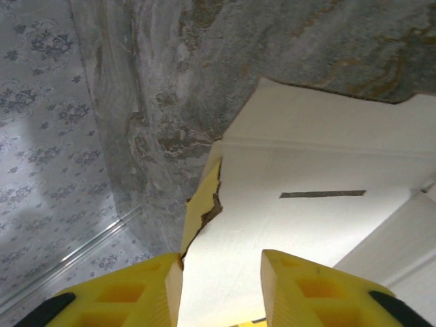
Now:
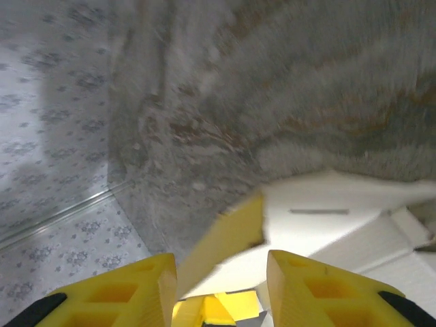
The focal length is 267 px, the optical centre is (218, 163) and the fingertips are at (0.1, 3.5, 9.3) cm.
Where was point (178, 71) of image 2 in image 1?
[152, 80]
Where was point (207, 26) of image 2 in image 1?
[169, 22]
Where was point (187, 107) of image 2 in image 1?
[169, 117]
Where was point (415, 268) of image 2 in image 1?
out of view
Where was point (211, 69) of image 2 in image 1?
[183, 68]
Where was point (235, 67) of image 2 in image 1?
[207, 60]
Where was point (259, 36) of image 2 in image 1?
[223, 16]
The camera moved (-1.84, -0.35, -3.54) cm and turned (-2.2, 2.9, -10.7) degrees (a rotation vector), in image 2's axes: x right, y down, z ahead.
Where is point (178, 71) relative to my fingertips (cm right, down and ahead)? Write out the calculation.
Match in image 1: (152, 80)
Lens distortion: small
Corrected for the turn = (152, 80) rotated by (2.2, -2.9, 10.7) degrees = (155, 55)
Parallax in x = 155 − 178 = -23 px
Pixels from centre = 155 − 218 = -63 px
Depth = (focal length × move right − pixels from centre × move ahead) / parallax = (267 × (-1.84) − (-63) × (-3.54)) / (-23) = (-491.28 − 223.02) / (-23) = -714.3 / (-23) = 31.1 cm
Right of the camera ≈ -4.8 cm
Down from the camera ≈ -10.8 cm
From the fingertips = (right, down, depth) − fingertips = (-4.8, -10.8, 31.1) − (0.1, 3.5, 9.3) = (-4.9, -14.3, 21.8) cm
Between the fingers? no
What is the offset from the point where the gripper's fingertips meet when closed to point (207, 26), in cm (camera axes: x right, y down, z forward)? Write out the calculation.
Match in image 1: (169, 22)
Lens distortion: small
Corrected for the turn = (169, 22) rotated by (2.2, -2.9, 10.7) degrees = (183, -1)
Parallax in y = -1 − 26 = -27 px
Pixels from centre = -1 − 163 = -164 px
Depth = (focal length × move down − pixels from centre × move ahead) / parallax = (267 × (-0.35) − (-164) × (-3.54)) / (-27) = (-93.45 − 580.56) / (-27) = -674.01 / (-27) = 25.0 cm
Right of the camera ≈ -1.1 cm
Down from the camera ≈ -13.0 cm
From the fingertips = (right, down, depth) − fingertips = (-1.1, -13.0, 25.0) − (0.1, 3.5, 9.3) = (-1.2, -16.5, 15.7) cm
Between the fingers? no
